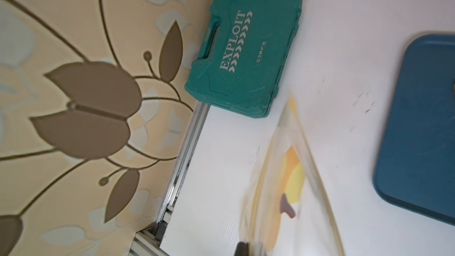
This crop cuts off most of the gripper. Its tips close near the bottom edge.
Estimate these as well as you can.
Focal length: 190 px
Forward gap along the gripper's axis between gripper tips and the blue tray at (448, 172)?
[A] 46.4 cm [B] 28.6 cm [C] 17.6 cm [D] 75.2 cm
C
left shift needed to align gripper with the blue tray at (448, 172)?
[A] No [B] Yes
A
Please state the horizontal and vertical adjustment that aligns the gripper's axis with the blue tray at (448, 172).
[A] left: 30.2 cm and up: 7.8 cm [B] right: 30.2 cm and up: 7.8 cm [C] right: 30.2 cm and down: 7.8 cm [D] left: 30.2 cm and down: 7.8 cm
C
